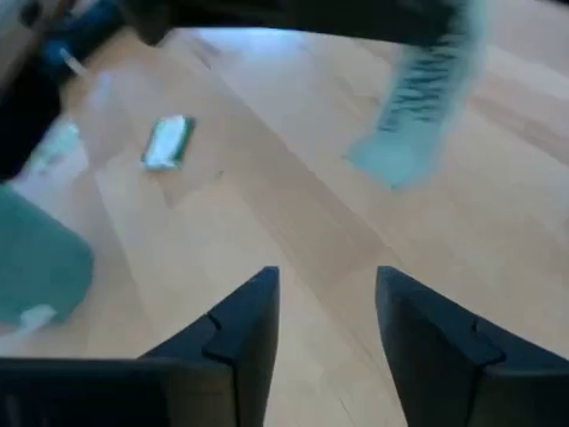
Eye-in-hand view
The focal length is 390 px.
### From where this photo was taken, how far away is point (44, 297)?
24.7 centimetres.

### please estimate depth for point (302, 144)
27.0 centimetres.

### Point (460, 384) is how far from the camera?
6.3 centimetres.

